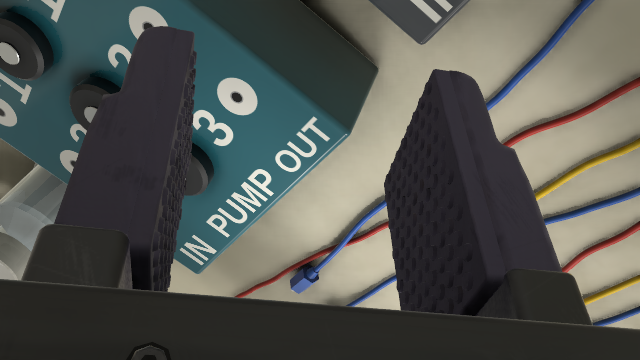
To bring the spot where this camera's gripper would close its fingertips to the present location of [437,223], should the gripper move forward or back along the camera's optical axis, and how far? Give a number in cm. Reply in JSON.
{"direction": "back", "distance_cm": 2.2}

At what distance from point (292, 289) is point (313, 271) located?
0.097ft

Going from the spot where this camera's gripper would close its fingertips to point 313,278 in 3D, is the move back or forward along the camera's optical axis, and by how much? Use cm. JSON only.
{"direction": "forward", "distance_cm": 30.1}

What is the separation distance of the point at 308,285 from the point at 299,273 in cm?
1.1

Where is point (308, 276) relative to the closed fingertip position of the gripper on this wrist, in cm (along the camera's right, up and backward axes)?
(-0.5, -8.7, -29.9)

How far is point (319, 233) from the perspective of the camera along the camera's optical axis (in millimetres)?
413

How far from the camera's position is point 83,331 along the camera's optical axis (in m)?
0.06

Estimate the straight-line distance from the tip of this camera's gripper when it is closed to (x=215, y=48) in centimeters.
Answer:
14.1

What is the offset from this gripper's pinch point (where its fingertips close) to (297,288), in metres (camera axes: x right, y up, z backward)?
(-0.013, -0.098, -0.309)

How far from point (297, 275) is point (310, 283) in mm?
13

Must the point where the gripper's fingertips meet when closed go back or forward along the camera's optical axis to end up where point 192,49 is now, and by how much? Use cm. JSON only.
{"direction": "back", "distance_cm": 1.9}

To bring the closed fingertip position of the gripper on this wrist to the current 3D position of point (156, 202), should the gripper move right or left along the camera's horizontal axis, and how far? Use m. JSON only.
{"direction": "left", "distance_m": 0.020}

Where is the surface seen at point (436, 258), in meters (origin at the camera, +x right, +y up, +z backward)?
(0.022, -0.015, -0.107)

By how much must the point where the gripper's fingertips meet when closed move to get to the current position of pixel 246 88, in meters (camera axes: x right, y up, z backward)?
(-0.030, 0.028, -0.136)

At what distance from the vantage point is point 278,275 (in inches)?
17.84

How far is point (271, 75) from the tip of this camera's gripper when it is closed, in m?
0.13

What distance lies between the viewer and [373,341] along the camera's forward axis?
0.221 feet

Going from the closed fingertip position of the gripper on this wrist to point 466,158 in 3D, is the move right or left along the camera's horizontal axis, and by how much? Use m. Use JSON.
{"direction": "right", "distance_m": 0.031}

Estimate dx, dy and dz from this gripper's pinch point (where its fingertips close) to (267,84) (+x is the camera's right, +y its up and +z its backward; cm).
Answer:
(-2.0, 2.9, -13.1)

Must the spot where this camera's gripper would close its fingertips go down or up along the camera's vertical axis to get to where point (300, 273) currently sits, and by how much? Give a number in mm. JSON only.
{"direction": "down", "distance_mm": 85}
